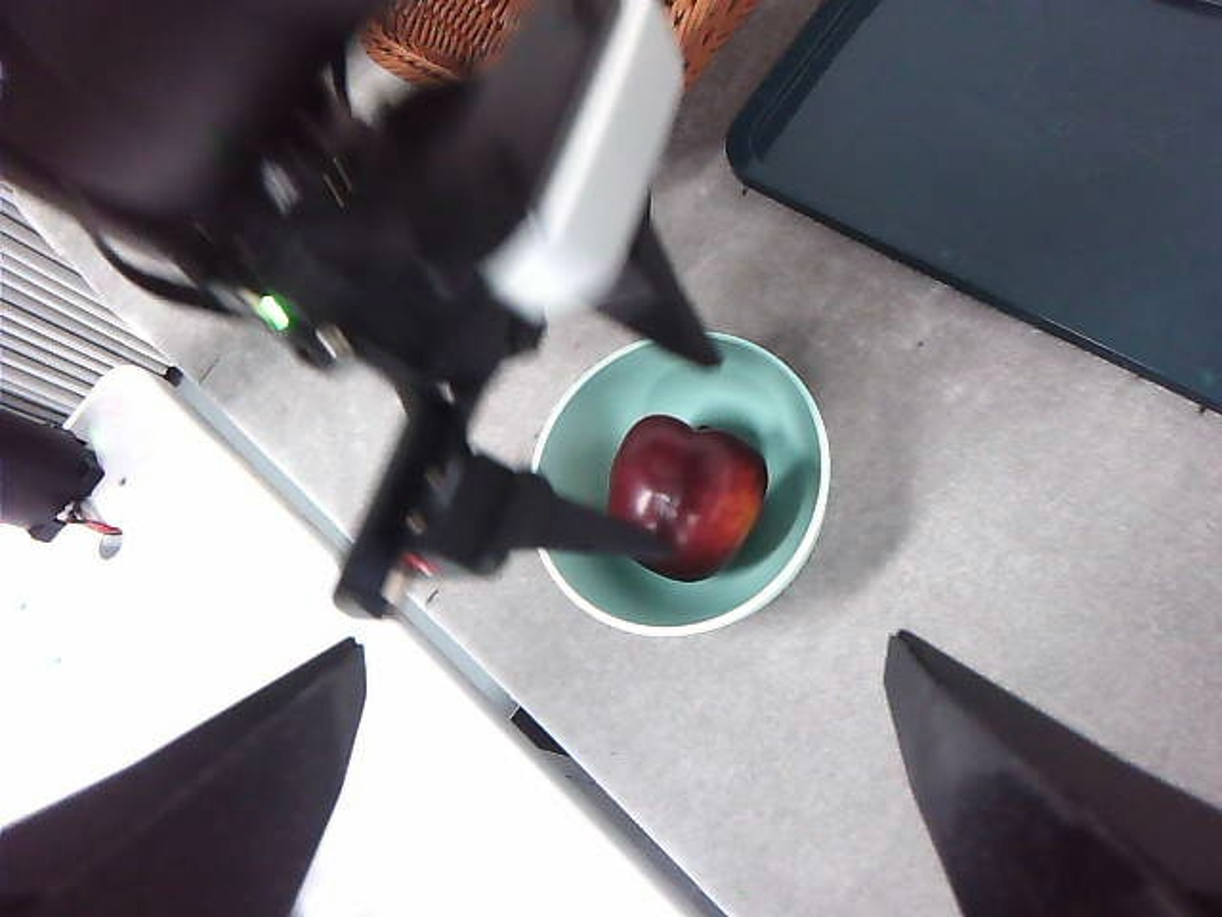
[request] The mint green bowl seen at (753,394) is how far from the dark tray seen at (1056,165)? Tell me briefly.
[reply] About 16 cm, straight-line.
